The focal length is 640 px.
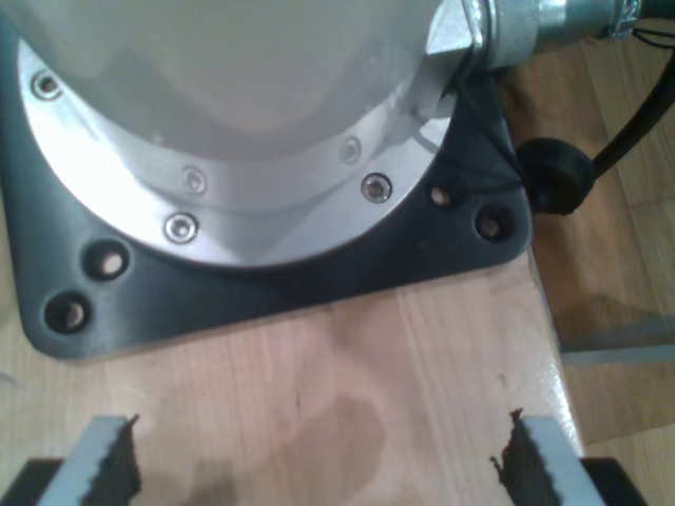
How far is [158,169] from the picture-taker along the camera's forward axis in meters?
0.11

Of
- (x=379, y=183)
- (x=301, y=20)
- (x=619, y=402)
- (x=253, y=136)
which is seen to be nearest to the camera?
(x=301, y=20)

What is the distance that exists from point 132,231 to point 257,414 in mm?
63

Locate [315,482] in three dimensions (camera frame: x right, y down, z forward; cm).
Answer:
(-0.7, 6.4, 18.4)

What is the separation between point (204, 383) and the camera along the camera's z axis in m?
0.18

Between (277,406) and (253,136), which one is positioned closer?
(253,136)

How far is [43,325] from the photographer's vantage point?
177mm

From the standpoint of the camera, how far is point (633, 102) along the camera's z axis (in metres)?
1.04

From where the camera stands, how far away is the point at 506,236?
0.646ft

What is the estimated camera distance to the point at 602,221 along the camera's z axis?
1.02 meters

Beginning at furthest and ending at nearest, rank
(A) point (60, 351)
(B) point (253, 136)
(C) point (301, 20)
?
(A) point (60, 351)
(B) point (253, 136)
(C) point (301, 20)

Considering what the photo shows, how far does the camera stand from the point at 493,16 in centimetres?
15.2

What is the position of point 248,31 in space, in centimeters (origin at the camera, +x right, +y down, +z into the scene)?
(-0.9, -2.3, 6.7)

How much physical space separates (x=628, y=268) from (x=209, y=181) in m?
1.02

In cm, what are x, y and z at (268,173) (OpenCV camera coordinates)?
(-1.2, -1.4, 10.9)

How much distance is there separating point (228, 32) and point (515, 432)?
92 mm

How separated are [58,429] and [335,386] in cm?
7.8

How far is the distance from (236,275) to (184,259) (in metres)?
0.01

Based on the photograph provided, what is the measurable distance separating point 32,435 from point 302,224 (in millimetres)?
98

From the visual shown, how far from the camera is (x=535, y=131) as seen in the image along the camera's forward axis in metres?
1.02

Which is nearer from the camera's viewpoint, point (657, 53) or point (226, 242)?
point (226, 242)

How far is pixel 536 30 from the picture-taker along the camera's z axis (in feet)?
0.51
